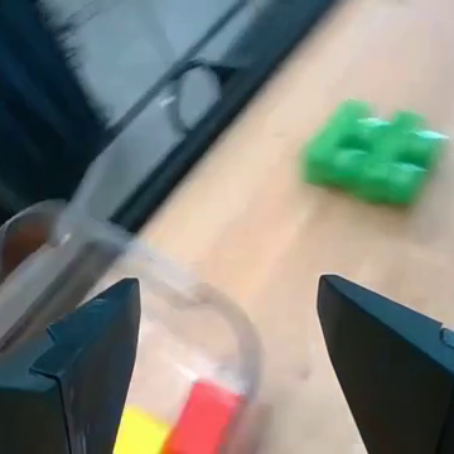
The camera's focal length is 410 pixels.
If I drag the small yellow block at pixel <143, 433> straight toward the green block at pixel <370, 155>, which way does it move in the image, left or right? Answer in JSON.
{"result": "right"}
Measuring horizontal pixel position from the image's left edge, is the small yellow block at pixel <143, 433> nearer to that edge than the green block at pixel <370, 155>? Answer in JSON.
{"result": "yes"}
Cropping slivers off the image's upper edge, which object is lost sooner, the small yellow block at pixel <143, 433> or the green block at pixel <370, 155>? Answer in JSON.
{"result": "the green block"}
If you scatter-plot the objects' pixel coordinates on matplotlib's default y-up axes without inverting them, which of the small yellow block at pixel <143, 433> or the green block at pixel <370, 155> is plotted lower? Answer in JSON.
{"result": "the green block"}
